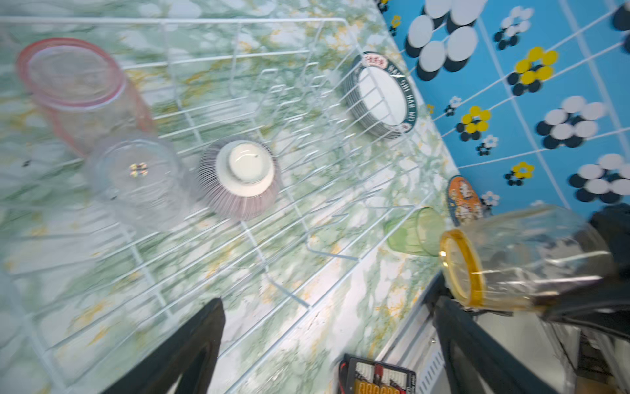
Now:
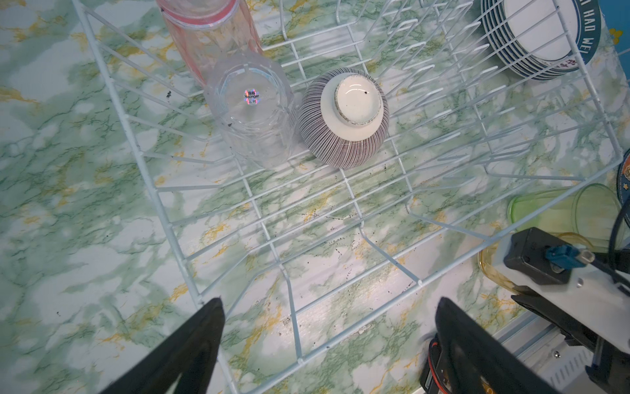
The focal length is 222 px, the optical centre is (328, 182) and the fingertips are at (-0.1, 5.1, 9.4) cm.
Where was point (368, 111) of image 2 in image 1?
[260, 171]
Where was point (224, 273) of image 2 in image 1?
[100, 359]
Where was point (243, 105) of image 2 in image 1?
[129, 178]
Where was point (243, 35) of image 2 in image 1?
[130, 112]
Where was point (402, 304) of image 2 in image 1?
[312, 336]
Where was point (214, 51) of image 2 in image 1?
[95, 129]
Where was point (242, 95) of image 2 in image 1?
[129, 169]
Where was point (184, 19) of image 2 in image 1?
[61, 103]
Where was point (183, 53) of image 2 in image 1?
[55, 128]
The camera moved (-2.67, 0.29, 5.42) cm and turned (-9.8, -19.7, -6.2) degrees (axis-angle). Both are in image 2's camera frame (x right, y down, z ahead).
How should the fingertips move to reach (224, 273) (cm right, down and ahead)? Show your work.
Match in image 1: (100, 359)
Lens distortion: small, but non-square pixels can throw off triangulation
Depth: about 25.9 cm
Right of the camera: about -12.2 cm
Down from the camera: about 10.0 cm
From the fingertips = (right, down, depth) - fingertips = (-12.2, 10.0, 25.9) - (-0.1, 5.1, 9.4) = (-12.1, 4.9, 16.5) cm
Would the fingertips close on that exact spot? no
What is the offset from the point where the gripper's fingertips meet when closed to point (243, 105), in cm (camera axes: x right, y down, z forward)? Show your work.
Match in image 1: (129, 178)
Lens distortion: small, but non-square pixels can throw off triangulation
Depth: about 17.3 cm
Right of the camera: about -6.7 cm
Down from the camera: about -5.7 cm
From the fingertips = (right, down, depth) - fingertips = (-6.7, -5.7, 17.3) - (-0.1, 5.1, 9.4) = (-6.6, -10.8, 7.9) cm
Would the fingertips close on that exact spot? no
